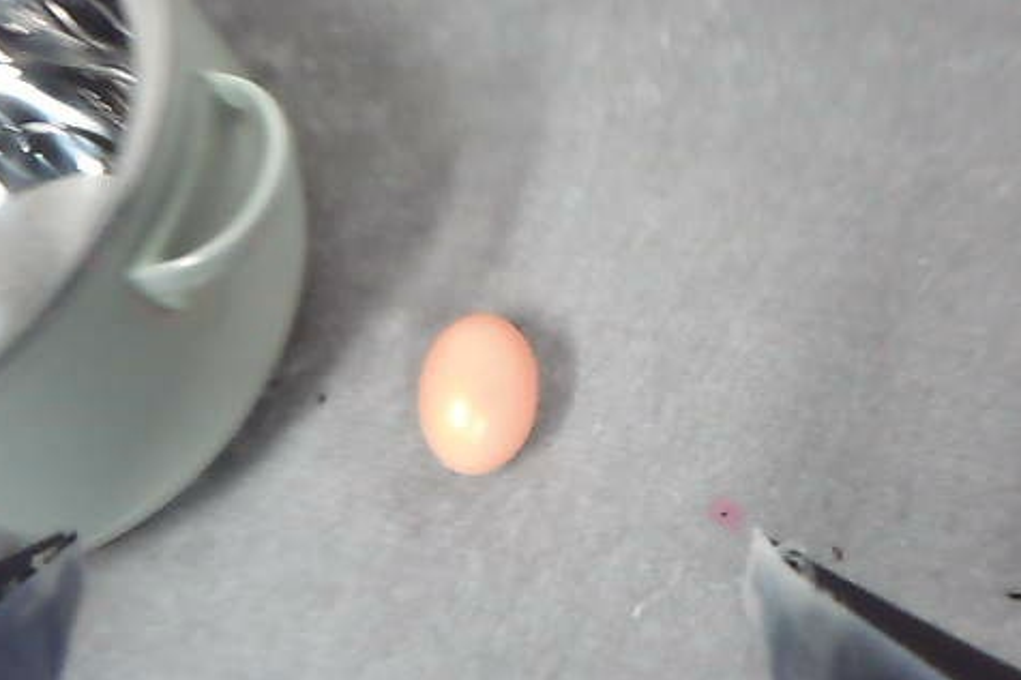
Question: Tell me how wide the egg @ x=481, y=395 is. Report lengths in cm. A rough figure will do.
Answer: That'd be about 4 centimeters.

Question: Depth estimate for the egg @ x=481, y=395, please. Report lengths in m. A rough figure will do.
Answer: Maybe 0.33 meters.

